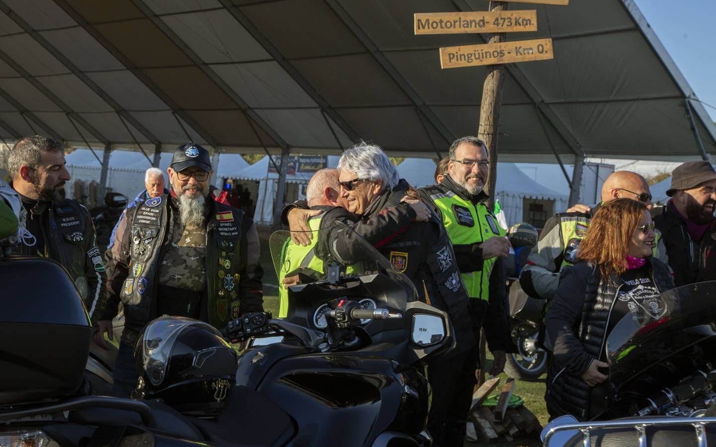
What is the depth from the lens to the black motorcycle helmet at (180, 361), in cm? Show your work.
Edges: (137, 365), (238, 365)
Physical size across the view ≈ 26.7 cm
Apparent size = 238 - 137 = 101 px
Focal length ≈ 660 px
Depth = focal length * physical size / apparent size = 660 * 26.7 / 101 = 174.5 cm
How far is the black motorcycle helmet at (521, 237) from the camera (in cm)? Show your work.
Edges: (507, 235), (538, 235)
Physical size across the view ≈ 32.9 cm
Apparent size = 538 - 507 = 31 px
Depth = focal length * physical size / apparent size = 660 * 32.9 / 31 = 700.5 cm
